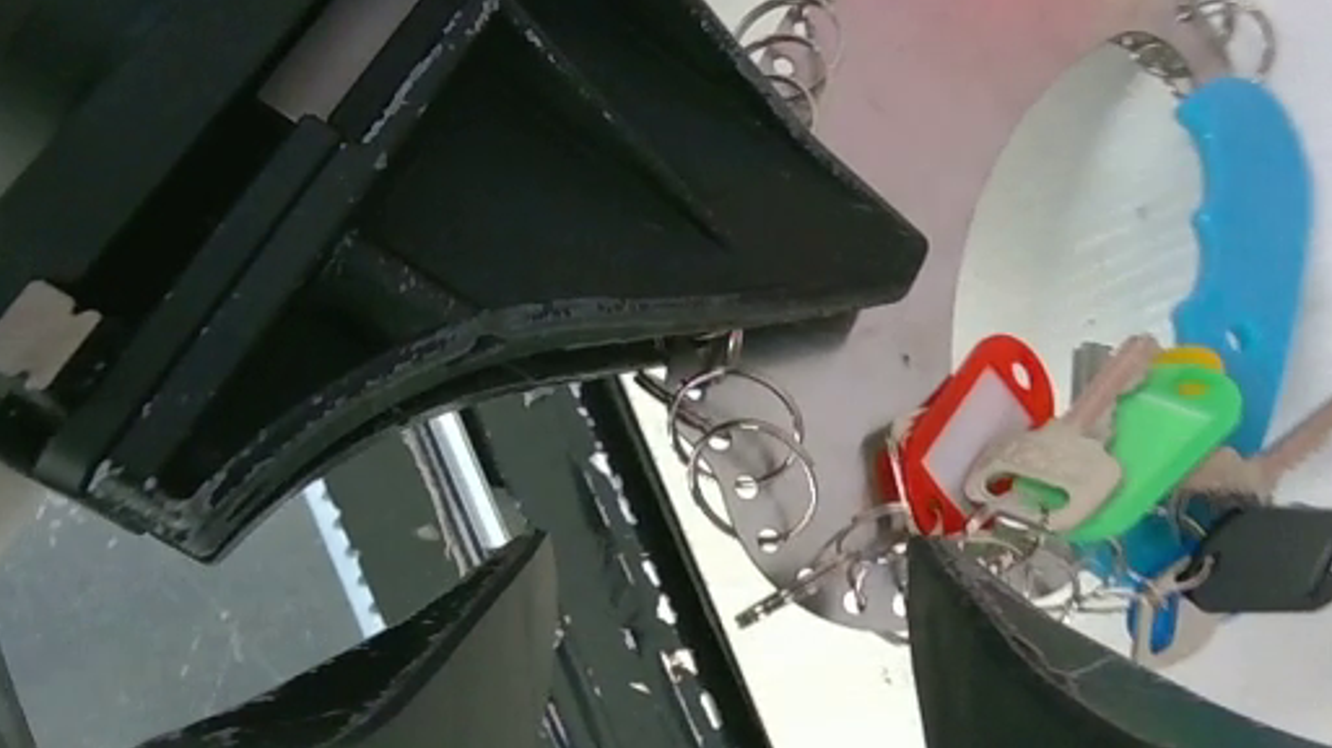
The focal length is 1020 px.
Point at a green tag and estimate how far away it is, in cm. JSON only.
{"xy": [1185, 411], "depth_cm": 16.5}
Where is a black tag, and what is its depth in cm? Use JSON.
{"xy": [1281, 559], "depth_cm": 18.4}
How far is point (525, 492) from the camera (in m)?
0.326
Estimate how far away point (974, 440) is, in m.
0.174
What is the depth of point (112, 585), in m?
0.421
